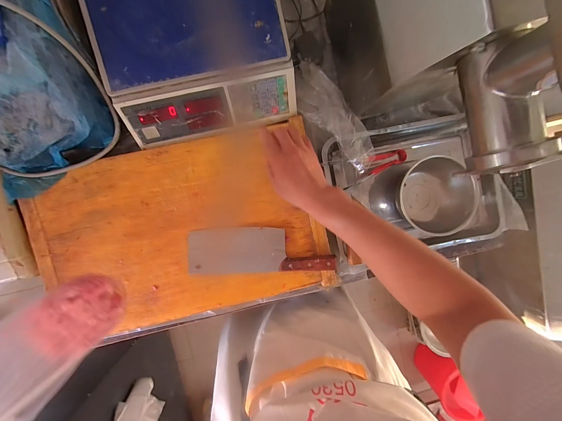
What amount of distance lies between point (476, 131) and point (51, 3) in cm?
65.2

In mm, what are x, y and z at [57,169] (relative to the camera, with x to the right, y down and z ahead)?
(-436, -81, 472)

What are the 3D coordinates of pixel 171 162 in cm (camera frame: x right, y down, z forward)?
(-22.2, -9.6, 48.9)

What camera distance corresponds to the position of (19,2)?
1.149 ft

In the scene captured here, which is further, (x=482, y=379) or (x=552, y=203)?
(x=552, y=203)

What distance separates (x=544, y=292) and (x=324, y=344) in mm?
651

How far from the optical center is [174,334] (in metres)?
1.39

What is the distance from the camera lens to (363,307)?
1803 millimetres

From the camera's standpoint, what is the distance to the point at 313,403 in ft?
0.99

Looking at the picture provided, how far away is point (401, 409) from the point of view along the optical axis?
0.33 meters

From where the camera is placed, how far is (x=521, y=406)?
179 millimetres

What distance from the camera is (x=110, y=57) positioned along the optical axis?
0.41 metres

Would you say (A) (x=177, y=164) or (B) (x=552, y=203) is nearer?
(A) (x=177, y=164)

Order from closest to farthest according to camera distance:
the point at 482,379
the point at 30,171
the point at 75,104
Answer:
the point at 482,379
the point at 75,104
the point at 30,171

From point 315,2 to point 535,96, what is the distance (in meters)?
0.46

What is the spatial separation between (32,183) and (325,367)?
0.64m

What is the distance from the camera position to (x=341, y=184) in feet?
1.81

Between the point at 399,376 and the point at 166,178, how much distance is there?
581 millimetres

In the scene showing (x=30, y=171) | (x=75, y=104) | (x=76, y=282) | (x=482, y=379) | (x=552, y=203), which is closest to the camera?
(x=482, y=379)

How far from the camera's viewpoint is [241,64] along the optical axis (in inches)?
16.69

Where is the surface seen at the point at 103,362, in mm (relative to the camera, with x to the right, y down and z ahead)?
(-594, 510, 810)

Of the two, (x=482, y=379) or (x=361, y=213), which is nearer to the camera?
(x=482, y=379)

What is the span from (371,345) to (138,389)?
3.040ft
